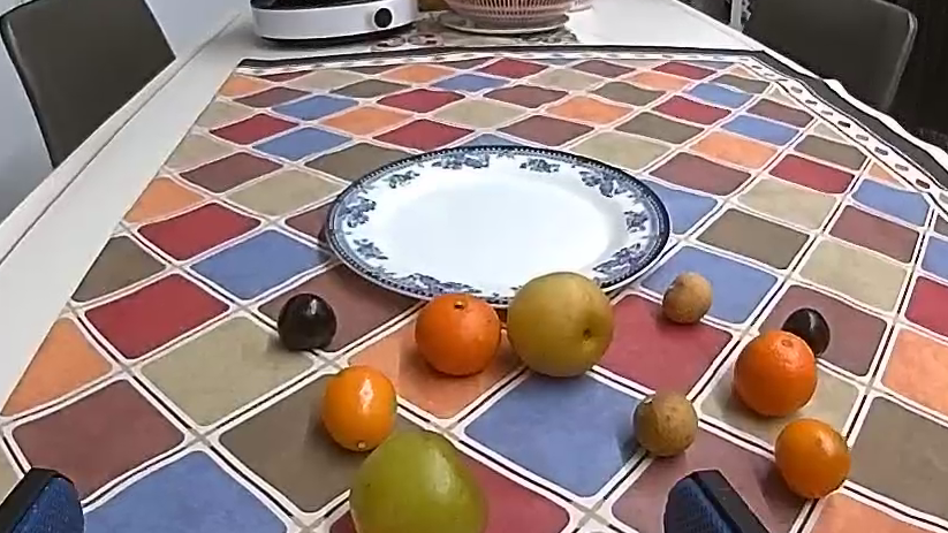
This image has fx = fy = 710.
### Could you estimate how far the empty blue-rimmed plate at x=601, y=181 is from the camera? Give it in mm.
481

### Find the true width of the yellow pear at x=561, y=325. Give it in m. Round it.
0.05

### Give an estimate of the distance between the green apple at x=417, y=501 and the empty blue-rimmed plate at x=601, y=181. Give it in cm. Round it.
33

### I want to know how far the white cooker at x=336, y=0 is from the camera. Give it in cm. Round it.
94

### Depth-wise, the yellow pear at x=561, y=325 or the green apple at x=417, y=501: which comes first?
green apple

